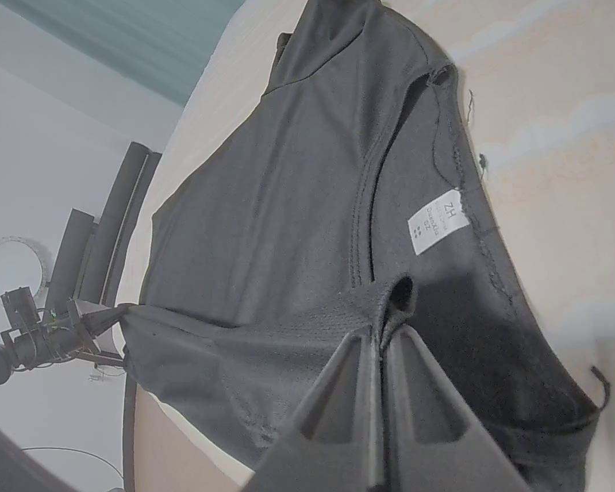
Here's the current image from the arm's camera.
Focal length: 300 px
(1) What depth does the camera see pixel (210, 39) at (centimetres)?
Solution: Roughly 167.3 centimetres
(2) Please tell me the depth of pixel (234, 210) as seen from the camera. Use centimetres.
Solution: Roughly 30.4 centimetres
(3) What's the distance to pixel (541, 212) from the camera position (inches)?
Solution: Roughly 3.6 inches
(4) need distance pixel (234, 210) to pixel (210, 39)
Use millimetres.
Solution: Roughly 1976 millimetres
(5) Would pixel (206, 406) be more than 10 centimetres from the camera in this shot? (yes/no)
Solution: Yes
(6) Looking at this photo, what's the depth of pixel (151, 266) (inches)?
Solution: Roughly 20.4 inches
